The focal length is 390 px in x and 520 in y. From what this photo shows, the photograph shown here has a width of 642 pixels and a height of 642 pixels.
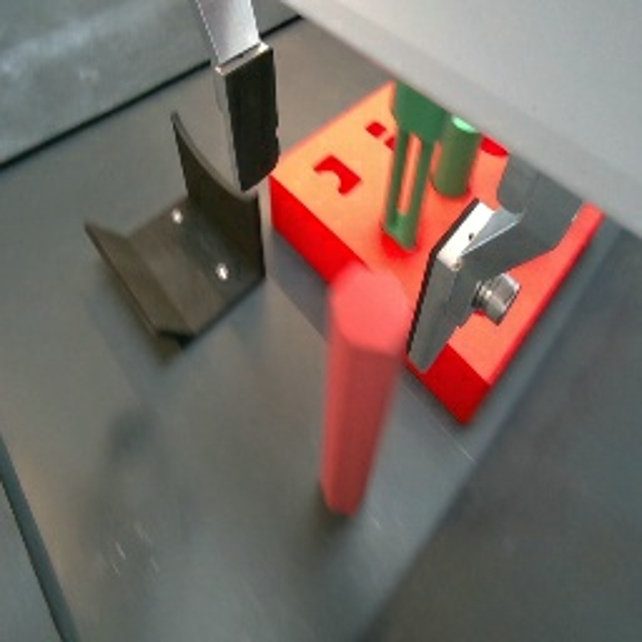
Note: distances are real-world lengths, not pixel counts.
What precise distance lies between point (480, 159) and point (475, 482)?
0.229m

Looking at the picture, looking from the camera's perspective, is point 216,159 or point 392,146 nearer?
point 392,146

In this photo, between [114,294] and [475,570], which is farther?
[114,294]

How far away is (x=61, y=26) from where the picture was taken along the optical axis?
1.494ft

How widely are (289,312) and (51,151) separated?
0.331 meters

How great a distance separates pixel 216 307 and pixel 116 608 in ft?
0.581

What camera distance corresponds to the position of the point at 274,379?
1.026 feet

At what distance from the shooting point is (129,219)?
1.300ft

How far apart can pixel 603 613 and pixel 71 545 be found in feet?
0.973

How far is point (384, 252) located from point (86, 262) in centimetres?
27.8

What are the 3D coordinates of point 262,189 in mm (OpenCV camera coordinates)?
(-56, -106, 420)

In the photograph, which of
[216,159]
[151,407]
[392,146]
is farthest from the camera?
[216,159]

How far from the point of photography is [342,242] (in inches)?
12.42

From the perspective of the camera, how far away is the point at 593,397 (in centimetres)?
25.4

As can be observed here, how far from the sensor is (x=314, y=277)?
36.3cm

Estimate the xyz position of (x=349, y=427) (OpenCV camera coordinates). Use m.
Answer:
(0.017, 0.038, 0.187)

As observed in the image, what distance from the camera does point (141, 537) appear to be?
257 millimetres

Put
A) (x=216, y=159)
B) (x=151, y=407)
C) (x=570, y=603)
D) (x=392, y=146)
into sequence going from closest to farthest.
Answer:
(x=570, y=603) < (x=151, y=407) < (x=392, y=146) < (x=216, y=159)

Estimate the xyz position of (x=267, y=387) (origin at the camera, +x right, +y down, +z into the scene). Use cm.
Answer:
(-3.7, 4.0, 31.0)

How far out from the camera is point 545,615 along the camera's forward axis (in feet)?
0.582

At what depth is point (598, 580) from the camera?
0.176 meters

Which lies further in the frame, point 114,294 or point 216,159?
point 216,159

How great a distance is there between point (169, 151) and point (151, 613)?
358 mm
